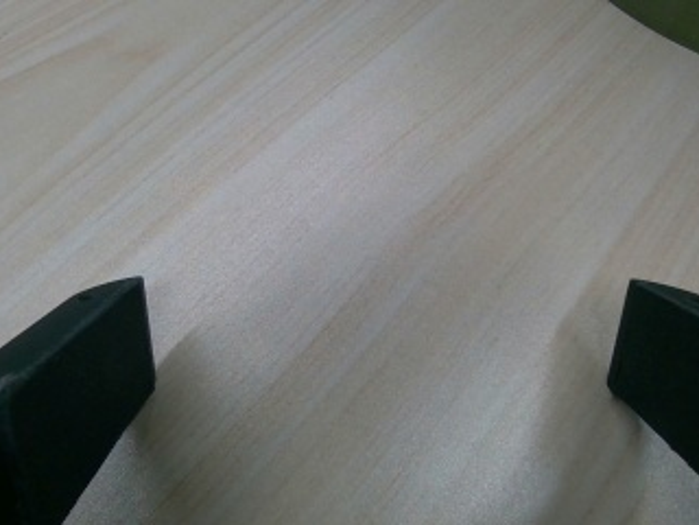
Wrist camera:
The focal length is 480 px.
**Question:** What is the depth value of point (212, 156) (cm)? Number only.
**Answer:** 12.3

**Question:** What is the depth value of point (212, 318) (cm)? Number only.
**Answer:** 10.4

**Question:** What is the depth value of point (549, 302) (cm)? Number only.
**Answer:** 10.7

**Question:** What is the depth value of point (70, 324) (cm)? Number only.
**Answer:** 6.5

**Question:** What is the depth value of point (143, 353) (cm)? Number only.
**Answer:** 8.0

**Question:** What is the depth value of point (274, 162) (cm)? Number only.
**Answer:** 12.3

